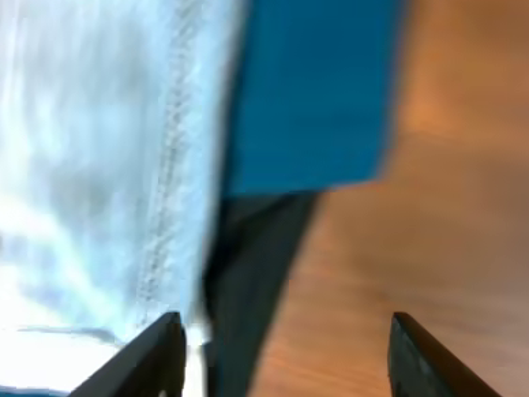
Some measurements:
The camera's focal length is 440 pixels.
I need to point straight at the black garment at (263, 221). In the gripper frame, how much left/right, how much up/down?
1.1 cm to the left, 3.1 cm down

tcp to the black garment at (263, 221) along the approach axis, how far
9.5 cm

